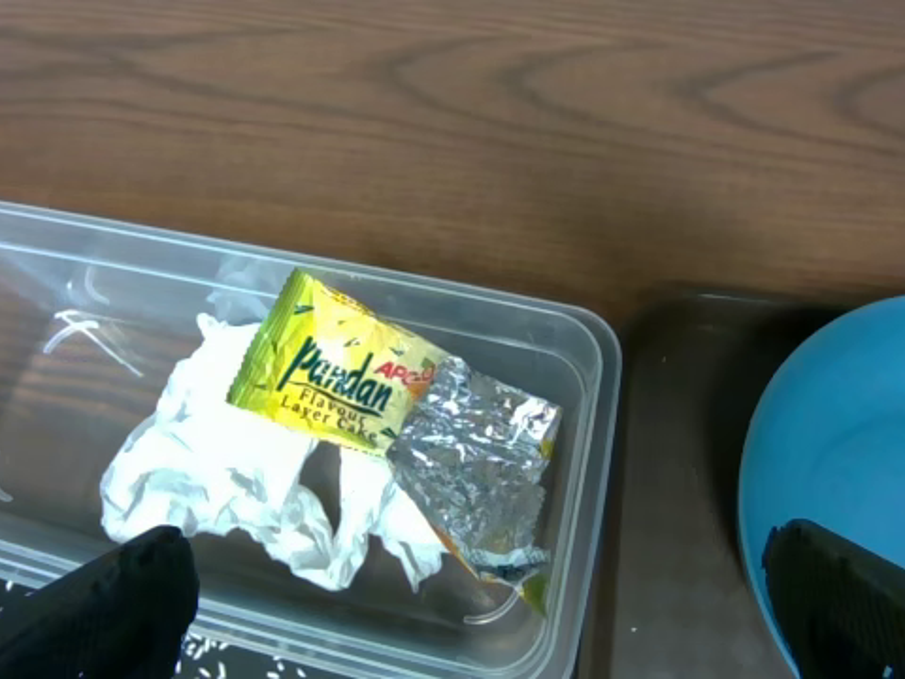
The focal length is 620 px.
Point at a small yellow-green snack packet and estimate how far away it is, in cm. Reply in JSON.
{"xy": [334, 376], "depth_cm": 24.1}
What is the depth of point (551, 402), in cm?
26.0
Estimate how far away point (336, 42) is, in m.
0.419
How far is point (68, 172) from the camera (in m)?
0.388
